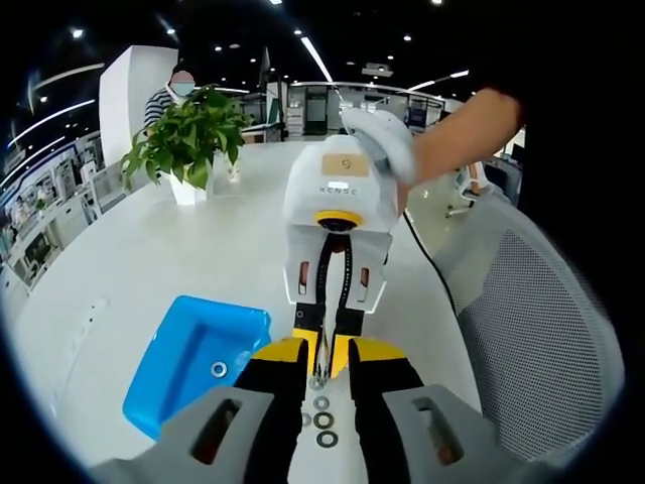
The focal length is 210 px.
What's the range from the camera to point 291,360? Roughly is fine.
around 8 cm
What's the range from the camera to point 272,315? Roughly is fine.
around 26 cm
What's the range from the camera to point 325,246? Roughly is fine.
around 17 cm
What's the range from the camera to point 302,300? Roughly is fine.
around 16 cm
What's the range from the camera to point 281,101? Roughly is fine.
around 151 cm
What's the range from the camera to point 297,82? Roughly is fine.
around 469 cm
